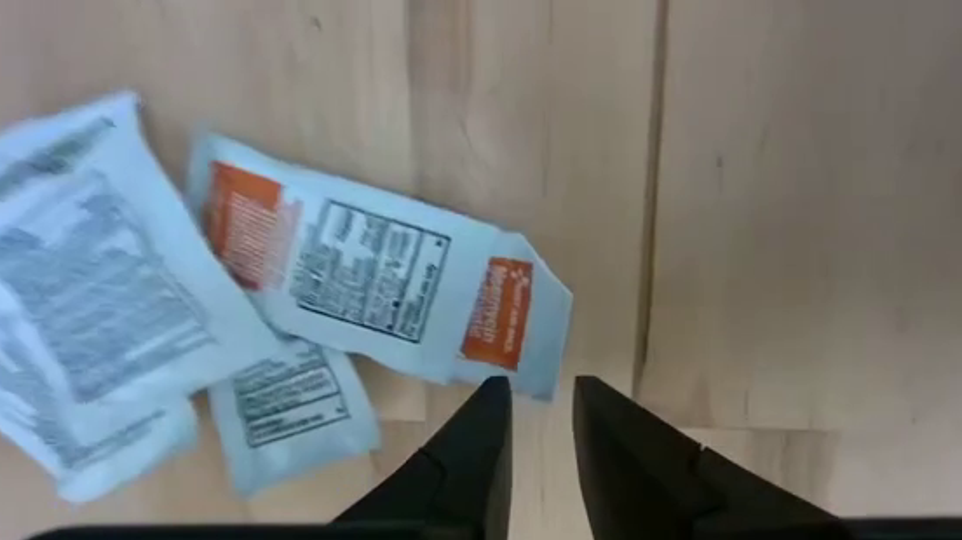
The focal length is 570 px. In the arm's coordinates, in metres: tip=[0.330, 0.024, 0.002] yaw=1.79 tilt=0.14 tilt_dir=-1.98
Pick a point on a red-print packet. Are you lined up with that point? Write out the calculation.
Red-print packet: pixel (382, 277)
Going straight down, the gripper lands at: (555, 391)
Offset right in the image ≈ -0.035 m
Offset up in the image ≈ 0.024 m
Image right, in the arm's axes = (cos(yaw), sin(yaw)) = (cos(1.79), sin(1.79)) = (-0.217, 0.976)
Image up, in the arm's axes = (-sin(yaw), cos(yaw)) = (-0.976, -0.217)
Move = offset right × image right + offset up × image up = -0.035 × (-0.217, 0.976) + 0.024 × (-0.976, -0.217) = (-0.016, -0.039) m
Target = tip + move = (0.330, 0.024) + (-0.016, -0.039) = (0.314, -0.015) m
Distance to move = √((-0.016)² + (-0.039)²) = 0.042 m
Lined up (within 0.02 m)? 0.042 ≥ 0.02, so no
